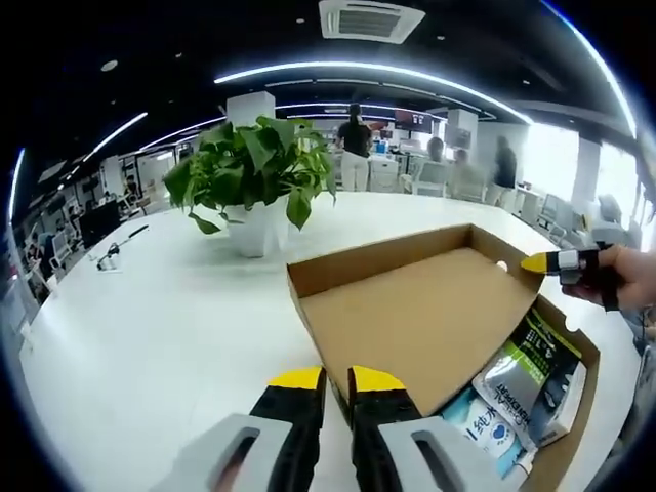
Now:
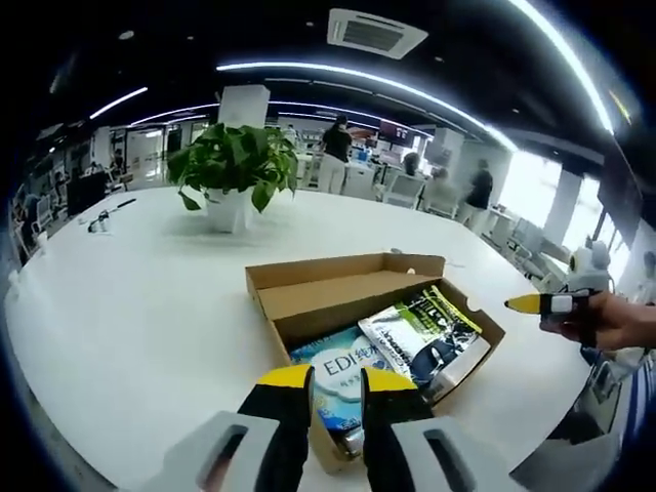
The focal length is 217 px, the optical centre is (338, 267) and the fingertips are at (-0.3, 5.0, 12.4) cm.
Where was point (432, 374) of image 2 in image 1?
[547, 423]
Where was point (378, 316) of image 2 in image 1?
[491, 367]
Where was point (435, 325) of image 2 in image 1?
[544, 361]
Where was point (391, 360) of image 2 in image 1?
[512, 421]
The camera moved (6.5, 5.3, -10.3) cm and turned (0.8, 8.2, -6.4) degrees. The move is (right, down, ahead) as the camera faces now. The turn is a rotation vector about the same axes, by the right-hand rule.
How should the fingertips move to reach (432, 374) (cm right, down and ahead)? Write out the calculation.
Same point in image 1: (547, 423)
Lens distortion: too large to triangulate
Depth by eye ≈ 21.7 cm
Right of the camera ≈ 11.1 cm
Down from the camera ≈ 12.7 cm
Offset = (right, down, depth) - fingertips = (11.1, 12.7, 21.7) - (-0.3, 5.0, 12.4) = (11.4, 7.7, 9.3) cm
If I closed now, would that point be between the fingertips? no
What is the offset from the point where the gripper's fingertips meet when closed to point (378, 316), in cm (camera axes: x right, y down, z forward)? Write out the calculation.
Same point in image 1: (491, 367)
Lens distortion: too large to triangulate
Depth by eye ≈ 28.4 cm
Right of the camera ≈ 5.5 cm
Down from the camera ≈ 6.6 cm
Offset = (right, down, depth) - fingertips = (5.5, 6.6, 28.4) - (-0.3, 5.0, 12.4) = (5.8, 1.6, 16.0) cm
If I closed now, would that point be between the fingertips? no
